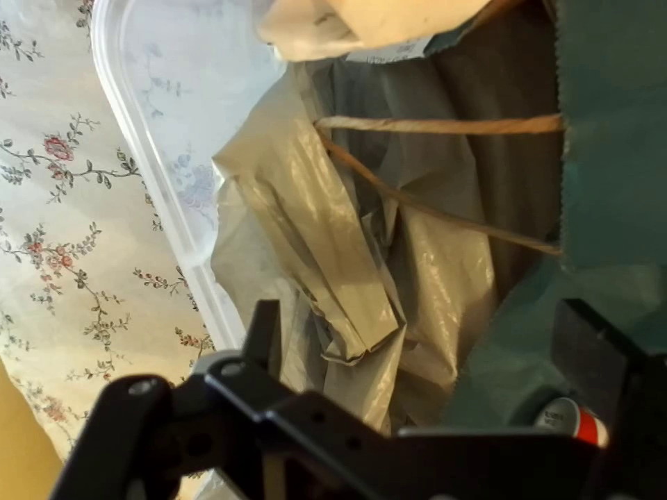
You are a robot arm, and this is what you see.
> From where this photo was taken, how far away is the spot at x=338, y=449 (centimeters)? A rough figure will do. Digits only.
8
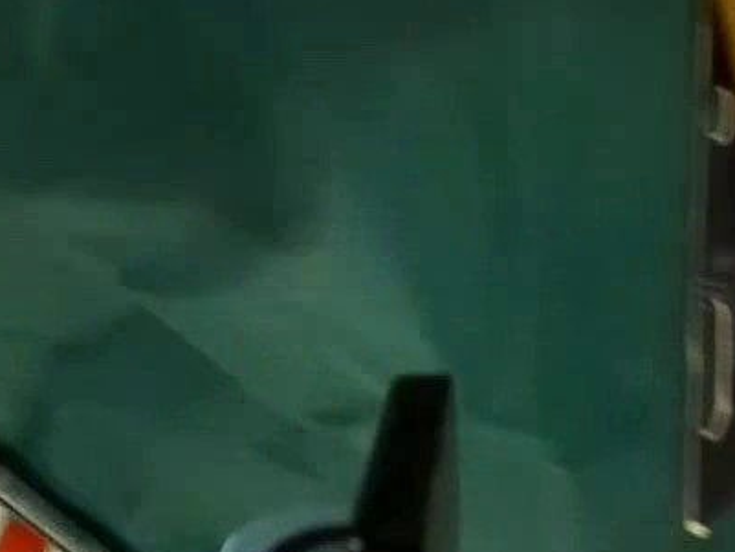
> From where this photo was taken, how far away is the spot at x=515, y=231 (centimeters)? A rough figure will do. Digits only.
24
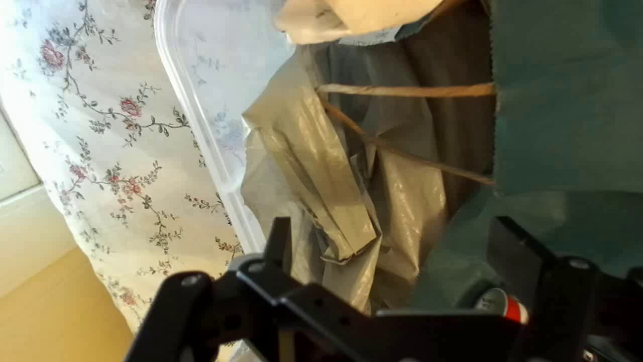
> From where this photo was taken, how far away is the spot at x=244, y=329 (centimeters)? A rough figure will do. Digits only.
12
